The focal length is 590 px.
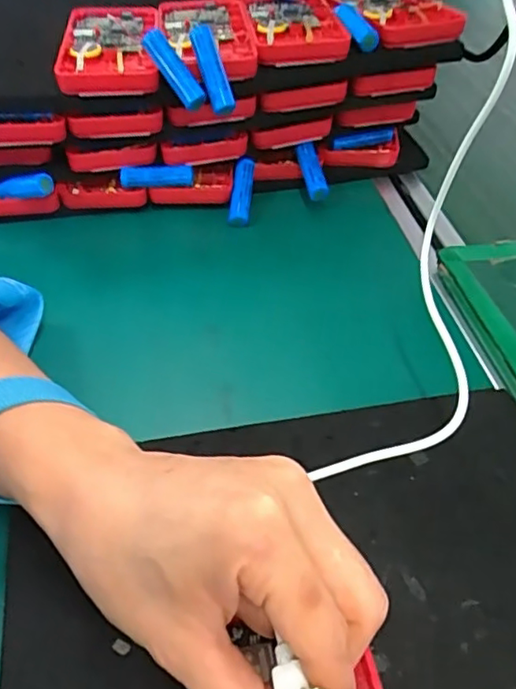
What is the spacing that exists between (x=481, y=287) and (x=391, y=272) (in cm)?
5.9

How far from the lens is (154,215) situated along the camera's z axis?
43.2 cm

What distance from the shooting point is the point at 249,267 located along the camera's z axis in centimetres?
42.5

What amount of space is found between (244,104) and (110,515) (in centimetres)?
30.3

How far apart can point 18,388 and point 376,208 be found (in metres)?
0.31

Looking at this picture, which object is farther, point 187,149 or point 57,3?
point 57,3

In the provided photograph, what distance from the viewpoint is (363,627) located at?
0.596 ft

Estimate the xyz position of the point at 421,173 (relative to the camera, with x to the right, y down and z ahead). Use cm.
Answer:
(13.4, -14.0, 48.6)

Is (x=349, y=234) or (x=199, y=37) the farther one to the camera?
(x=349, y=234)

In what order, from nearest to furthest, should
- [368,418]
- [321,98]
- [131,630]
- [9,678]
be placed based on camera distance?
[131,630]
[9,678]
[368,418]
[321,98]

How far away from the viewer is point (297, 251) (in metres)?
0.43

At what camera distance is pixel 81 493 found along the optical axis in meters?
0.19

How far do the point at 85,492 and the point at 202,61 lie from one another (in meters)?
0.28

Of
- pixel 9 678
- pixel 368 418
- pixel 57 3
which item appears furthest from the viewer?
pixel 57 3

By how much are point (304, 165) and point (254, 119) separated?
49 mm

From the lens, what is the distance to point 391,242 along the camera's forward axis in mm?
416

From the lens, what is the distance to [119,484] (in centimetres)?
19.0

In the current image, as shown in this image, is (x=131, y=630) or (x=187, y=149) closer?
(x=131, y=630)

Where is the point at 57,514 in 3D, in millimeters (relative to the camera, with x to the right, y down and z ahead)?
(-67, 57, 196)

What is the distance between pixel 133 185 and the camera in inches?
16.35

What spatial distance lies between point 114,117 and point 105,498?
27.1cm

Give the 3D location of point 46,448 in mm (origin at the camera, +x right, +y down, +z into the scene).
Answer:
(-74, 37, 206)

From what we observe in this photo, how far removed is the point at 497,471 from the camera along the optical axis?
28.2 cm
